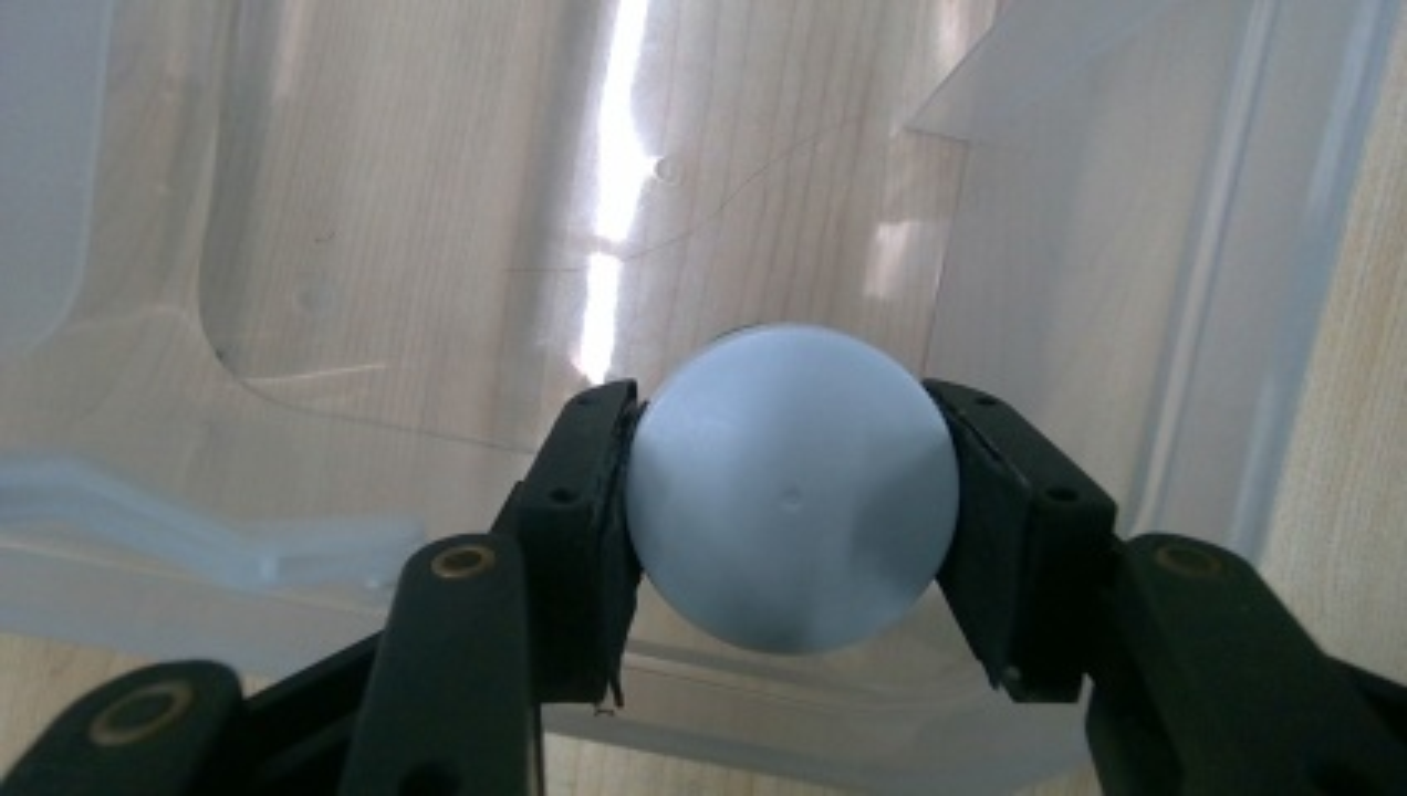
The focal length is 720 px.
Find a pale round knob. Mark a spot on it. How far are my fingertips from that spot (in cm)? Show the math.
Where the fingertips would meet: pixel (769, 439), depth: about 11.2 cm
Pale round knob: pixel (794, 465), depth: about 8.6 cm
Ahead = object depth - fingertip depth = 8.6 - 11.2 = -2.6 cm
Right of the fingertips: about 0.1 cm
Down from the fingertips: about 0.2 cm
Straight-line distance = sqrt(ahead^2 + right^2 + down^2) = sqrt((-2.6)^2 + 0.1^2 + 0.2^2) = 2.6 cm
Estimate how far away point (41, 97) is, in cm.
16.7
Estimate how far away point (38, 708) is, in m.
0.181
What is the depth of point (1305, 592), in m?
0.173
